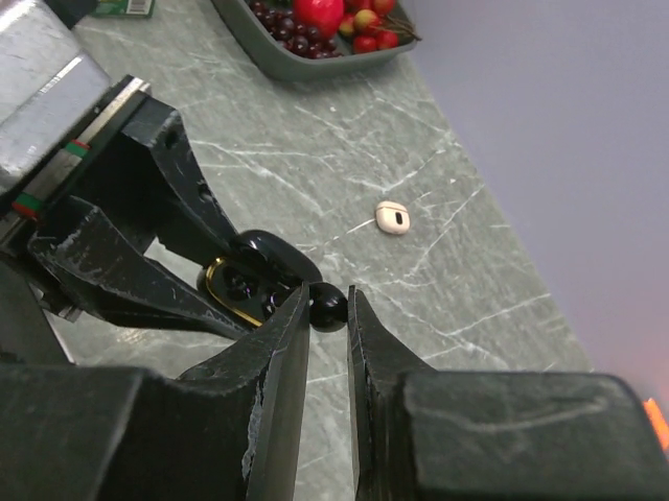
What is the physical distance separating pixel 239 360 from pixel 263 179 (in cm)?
44.2

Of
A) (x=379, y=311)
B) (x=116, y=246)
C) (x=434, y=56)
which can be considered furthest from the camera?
(x=434, y=56)

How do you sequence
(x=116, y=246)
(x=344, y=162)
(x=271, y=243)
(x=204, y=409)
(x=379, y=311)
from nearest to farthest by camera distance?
1. (x=204, y=409)
2. (x=116, y=246)
3. (x=271, y=243)
4. (x=379, y=311)
5. (x=344, y=162)

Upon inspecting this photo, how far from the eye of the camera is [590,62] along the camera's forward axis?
0.605 m

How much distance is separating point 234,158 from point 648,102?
1.891 ft

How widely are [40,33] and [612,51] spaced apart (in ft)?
2.329

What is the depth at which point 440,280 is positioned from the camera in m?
0.618

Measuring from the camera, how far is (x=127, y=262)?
15.5 centimetres

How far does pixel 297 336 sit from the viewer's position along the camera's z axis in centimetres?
10.5

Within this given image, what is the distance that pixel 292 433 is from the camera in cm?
9.8

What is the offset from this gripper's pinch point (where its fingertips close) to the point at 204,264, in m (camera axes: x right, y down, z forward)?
(-0.070, -0.009, 0.076)

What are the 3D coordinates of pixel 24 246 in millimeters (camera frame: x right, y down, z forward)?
(-106, 0, 136)

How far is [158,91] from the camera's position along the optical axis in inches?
18.44

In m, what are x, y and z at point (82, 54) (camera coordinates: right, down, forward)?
(-0.062, -0.046, 0.097)

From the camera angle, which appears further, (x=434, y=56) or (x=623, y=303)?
(x=434, y=56)

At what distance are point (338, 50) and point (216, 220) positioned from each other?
0.572 meters

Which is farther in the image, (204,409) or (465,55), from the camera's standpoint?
(465,55)

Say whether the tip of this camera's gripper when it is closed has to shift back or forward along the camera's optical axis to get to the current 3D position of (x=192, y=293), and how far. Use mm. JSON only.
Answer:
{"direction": "forward", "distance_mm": 36}

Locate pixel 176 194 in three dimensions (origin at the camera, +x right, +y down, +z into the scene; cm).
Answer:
(-6.9, -2.2, 17.0)

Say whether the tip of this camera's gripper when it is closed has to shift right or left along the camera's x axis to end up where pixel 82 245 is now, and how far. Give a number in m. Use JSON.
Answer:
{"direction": "left", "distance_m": 0.079}

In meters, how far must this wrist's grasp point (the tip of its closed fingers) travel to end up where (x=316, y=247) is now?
0.363

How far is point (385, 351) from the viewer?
8.9cm

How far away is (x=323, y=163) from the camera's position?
57.1cm

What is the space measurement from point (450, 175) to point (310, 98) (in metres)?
0.284

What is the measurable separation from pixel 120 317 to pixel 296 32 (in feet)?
1.620

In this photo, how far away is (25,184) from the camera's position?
0.428 feet

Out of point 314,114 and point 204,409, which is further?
point 314,114
